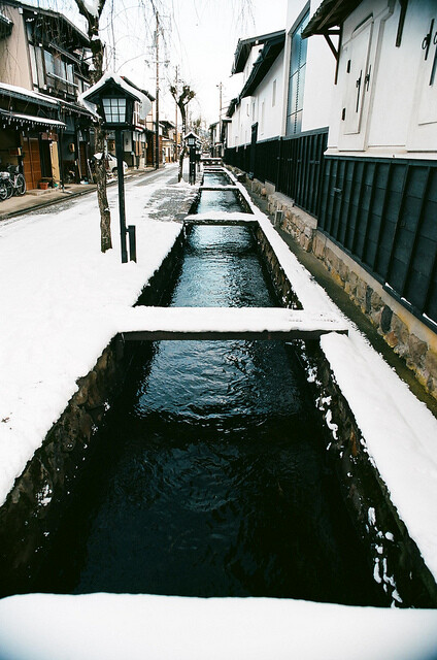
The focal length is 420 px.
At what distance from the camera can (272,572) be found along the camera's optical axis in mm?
3203

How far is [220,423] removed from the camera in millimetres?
4895

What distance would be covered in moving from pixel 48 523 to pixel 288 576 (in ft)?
6.17

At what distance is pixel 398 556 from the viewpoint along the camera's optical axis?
103 inches

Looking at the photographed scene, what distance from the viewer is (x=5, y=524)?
2594mm

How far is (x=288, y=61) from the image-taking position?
15.2m

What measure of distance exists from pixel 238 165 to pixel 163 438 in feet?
125

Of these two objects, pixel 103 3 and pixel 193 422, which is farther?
pixel 103 3

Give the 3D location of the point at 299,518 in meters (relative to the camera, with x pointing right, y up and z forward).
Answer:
(0.71, -1.66, 3.69)

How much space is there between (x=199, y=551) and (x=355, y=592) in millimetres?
1190

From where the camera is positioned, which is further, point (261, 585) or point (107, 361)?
point (107, 361)

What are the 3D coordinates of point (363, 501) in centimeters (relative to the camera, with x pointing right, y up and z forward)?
(113, -134, 328)

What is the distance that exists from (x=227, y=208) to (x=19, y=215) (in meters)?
9.10

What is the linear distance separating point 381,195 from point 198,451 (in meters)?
4.20

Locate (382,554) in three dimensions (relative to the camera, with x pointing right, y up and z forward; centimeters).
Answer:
(112, -153, 286)

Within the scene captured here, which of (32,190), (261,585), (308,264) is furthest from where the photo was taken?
(32,190)

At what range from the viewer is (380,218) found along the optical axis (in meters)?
5.77

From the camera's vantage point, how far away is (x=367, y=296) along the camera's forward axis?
6133 millimetres

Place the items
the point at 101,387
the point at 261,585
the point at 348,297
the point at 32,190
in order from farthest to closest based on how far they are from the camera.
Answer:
1. the point at 32,190
2. the point at 348,297
3. the point at 101,387
4. the point at 261,585

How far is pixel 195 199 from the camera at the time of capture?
742 inches

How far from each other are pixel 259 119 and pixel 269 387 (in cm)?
2226

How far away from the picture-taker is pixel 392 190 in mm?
5375
